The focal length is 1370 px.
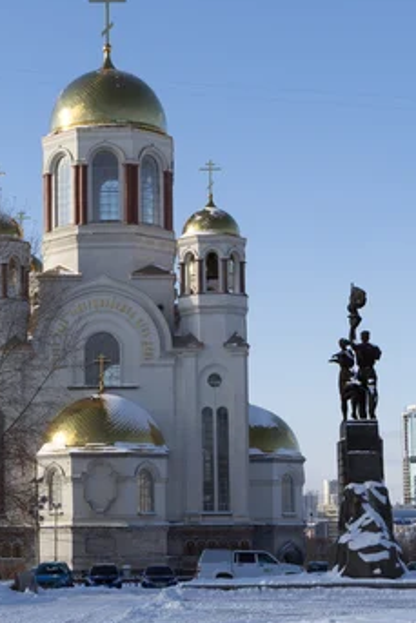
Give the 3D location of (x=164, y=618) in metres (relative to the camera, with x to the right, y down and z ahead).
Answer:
(-0.70, 4.98, 22.05)

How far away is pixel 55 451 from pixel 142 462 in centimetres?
331

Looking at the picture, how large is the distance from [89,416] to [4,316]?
35.3 ft

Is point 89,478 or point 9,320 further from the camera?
point 89,478

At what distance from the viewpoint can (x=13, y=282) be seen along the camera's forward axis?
5499 centimetres

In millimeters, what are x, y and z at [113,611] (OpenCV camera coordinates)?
(-1723, 5478, 24820)

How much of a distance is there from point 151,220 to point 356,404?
2718 cm

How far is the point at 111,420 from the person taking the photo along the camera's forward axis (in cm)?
5151

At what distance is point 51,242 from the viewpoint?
192ft

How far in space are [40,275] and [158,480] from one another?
1018cm

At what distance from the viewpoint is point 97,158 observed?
58.0m

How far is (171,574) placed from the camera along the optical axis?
1709 inches

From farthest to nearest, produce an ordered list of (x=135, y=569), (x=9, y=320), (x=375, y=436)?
(x=135, y=569) → (x=9, y=320) → (x=375, y=436)

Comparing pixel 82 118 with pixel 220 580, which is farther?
pixel 82 118

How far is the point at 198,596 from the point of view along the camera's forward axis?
1211 inches

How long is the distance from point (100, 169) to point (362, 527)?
2951 centimetres

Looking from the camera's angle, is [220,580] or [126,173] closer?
[220,580]

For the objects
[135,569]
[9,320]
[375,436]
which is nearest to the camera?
[375,436]

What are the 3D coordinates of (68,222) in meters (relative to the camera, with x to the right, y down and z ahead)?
(-5.93, -3.77, 58.20)

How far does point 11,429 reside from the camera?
3485cm

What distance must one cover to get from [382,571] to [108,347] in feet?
86.5

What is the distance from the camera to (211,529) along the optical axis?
177ft

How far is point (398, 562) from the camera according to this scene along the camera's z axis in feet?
106
